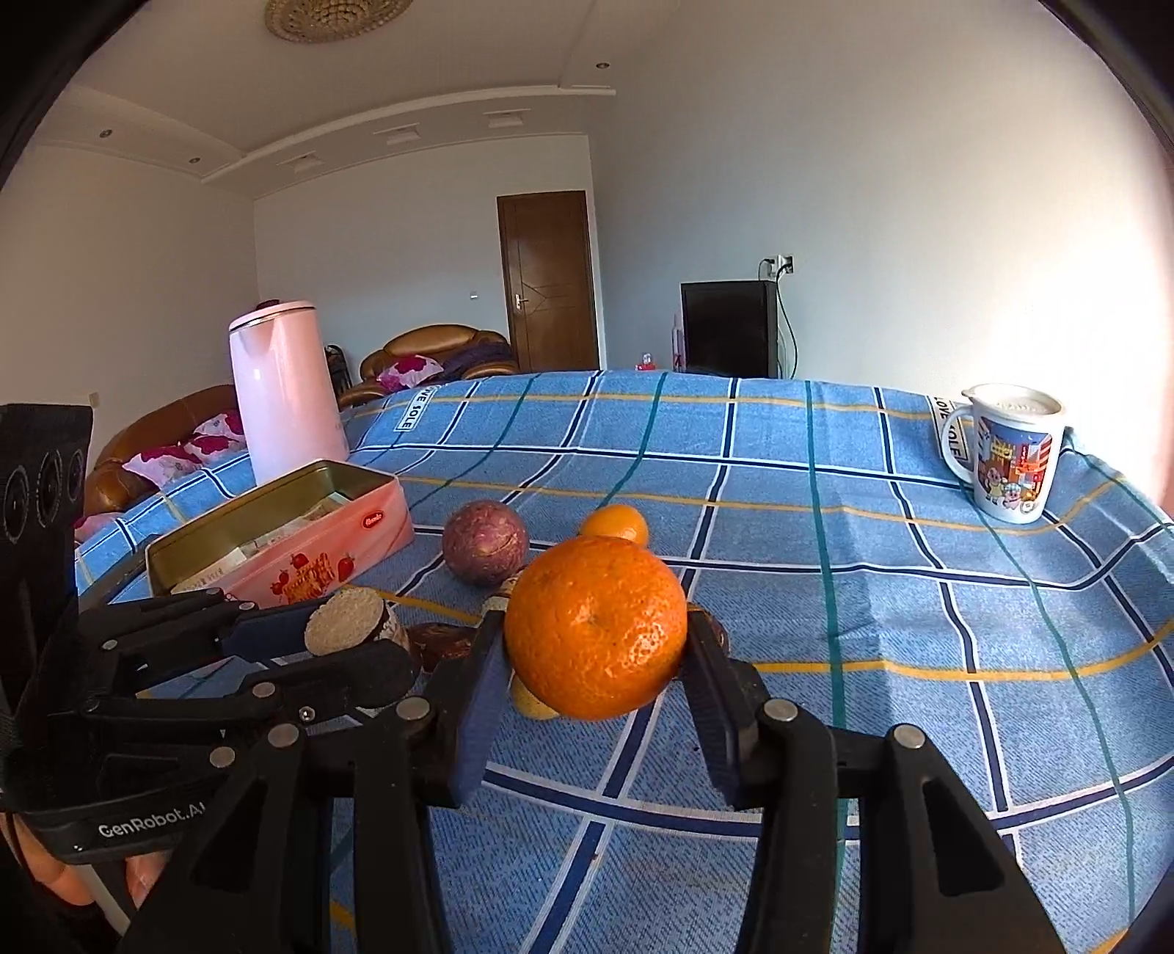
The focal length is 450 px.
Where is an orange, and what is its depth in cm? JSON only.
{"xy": [596, 610], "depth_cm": 9.8}
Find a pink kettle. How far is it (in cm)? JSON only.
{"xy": [287, 402], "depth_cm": 42.7}
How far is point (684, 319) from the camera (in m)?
2.10
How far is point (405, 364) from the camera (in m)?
3.38
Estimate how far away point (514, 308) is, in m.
4.14
